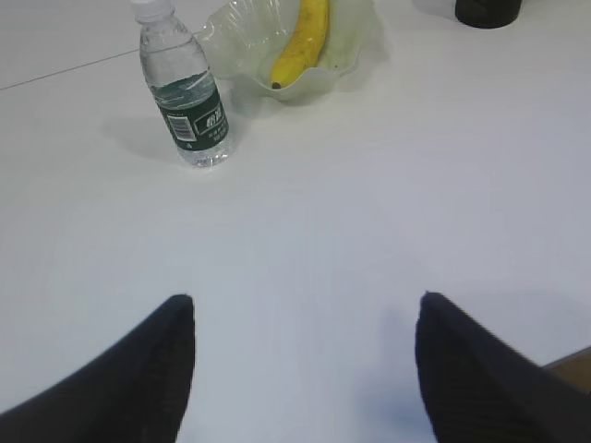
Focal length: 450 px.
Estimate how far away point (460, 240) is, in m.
0.39
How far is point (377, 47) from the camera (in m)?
0.58
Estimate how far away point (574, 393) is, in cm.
7.3
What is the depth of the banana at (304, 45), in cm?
53.2
